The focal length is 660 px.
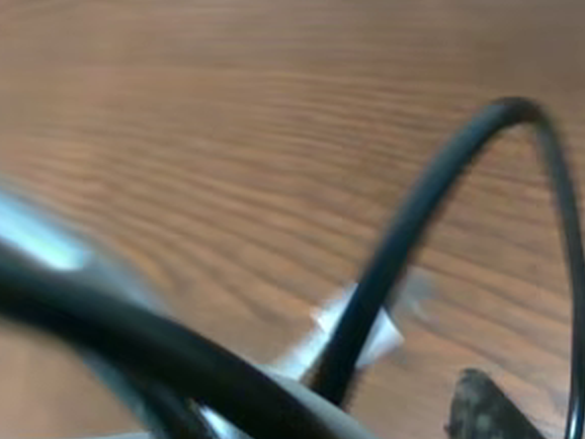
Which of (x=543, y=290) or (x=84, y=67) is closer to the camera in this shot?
(x=543, y=290)

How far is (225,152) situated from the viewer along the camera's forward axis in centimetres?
40.3

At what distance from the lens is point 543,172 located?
0.885ft

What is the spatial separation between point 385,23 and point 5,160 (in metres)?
0.398

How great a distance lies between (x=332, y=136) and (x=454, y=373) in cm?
13.9

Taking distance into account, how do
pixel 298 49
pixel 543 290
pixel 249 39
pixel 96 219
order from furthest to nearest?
pixel 96 219 > pixel 249 39 > pixel 298 49 > pixel 543 290

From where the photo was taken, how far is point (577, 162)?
0.261 m

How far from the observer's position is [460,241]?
0.290 meters

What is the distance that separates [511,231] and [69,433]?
337mm

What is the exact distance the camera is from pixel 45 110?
563 mm

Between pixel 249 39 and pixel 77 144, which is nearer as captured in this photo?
pixel 249 39

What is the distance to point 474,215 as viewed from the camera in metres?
0.288

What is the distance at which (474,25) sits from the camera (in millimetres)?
304

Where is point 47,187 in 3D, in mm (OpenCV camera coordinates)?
(-195, -26, 538)

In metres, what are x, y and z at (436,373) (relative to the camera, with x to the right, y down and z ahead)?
(0.064, 0.068, 0.288)

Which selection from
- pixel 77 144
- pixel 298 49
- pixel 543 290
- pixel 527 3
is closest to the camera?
pixel 543 290

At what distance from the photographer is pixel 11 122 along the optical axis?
59.9cm

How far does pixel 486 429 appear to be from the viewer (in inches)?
3.18

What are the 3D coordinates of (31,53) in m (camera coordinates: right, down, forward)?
(-0.232, -0.149, 0.599)

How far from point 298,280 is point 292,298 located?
0.034ft

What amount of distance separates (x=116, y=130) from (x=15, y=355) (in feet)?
0.639

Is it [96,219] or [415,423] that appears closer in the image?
[415,423]

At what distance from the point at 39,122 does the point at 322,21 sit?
30.3 cm
